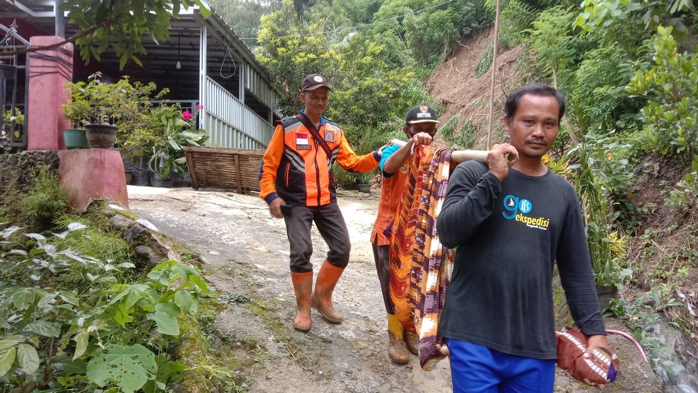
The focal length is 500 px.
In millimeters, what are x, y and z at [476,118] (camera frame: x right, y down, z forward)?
(3505, -2140, 13680)

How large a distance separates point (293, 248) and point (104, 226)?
7.33 ft

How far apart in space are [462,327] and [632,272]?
11.1 ft

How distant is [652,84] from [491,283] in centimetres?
322

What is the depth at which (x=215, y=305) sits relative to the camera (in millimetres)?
3916

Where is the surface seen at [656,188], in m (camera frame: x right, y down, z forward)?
(3.25, -0.08, 5.26)

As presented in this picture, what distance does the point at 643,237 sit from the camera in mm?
4848

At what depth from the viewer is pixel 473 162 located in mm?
1958

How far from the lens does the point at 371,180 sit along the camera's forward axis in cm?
1309

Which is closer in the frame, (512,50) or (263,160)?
(263,160)

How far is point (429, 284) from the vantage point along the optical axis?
2.04 metres

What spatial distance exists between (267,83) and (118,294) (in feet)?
45.0

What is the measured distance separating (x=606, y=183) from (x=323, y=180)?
8.40ft

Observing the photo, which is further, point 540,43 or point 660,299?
point 540,43

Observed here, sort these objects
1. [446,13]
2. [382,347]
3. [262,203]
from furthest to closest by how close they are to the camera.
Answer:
[446,13] > [262,203] > [382,347]

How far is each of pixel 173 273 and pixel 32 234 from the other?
2.43 ft

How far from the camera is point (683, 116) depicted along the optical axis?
3.79 metres

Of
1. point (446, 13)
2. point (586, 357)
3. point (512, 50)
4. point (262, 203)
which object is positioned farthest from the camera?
point (446, 13)

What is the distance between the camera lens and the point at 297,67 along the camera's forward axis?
14234mm

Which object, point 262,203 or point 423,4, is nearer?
point 262,203

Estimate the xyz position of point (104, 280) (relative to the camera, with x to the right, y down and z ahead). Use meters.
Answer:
(-1.29, 0.44, 2.62)

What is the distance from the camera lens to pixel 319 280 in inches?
160

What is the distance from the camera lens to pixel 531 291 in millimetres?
1802
